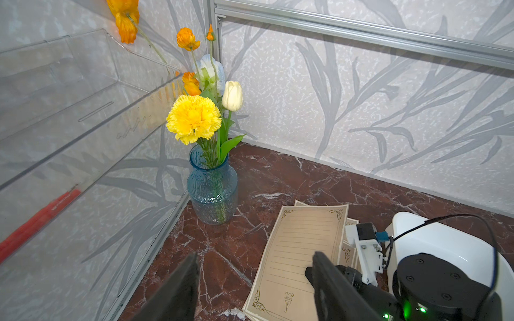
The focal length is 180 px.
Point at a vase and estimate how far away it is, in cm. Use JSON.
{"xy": [211, 183], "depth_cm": 38.5}
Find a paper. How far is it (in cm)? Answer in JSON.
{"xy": [309, 228], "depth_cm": 49.6}
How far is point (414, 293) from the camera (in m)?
0.18
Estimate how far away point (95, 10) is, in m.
0.24
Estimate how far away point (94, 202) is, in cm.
30.8
